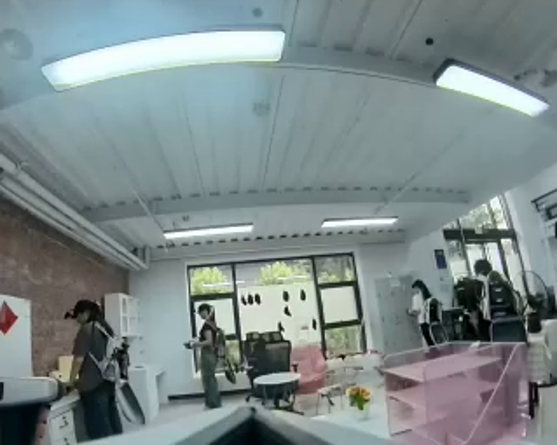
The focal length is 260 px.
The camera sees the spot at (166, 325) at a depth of 416 cm.
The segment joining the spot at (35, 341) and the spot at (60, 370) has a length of 45 cm.
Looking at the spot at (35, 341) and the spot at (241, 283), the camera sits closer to the spot at (35, 341).
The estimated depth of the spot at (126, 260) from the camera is 388 cm.
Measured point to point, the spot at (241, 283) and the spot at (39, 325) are 325 cm apart.
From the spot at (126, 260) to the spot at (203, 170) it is 229 cm.
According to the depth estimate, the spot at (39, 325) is 188 cm from the camera.
